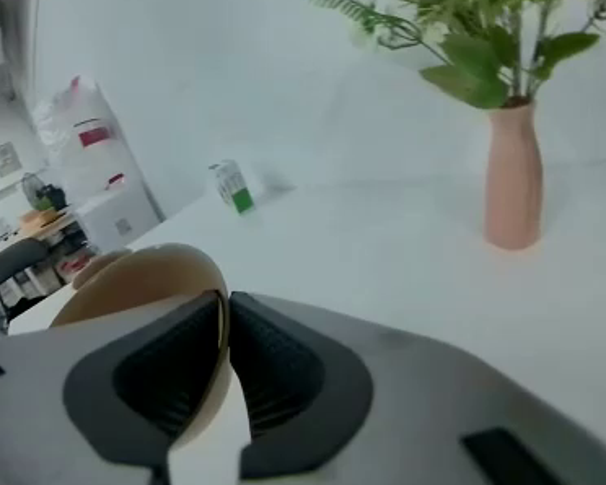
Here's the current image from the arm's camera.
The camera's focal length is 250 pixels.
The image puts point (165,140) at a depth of 62.9 cm.
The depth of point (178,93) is 48.1 cm.
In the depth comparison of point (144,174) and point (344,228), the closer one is point (344,228).
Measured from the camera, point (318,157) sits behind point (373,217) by 9.0 cm.
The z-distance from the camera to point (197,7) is 30.9 cm.
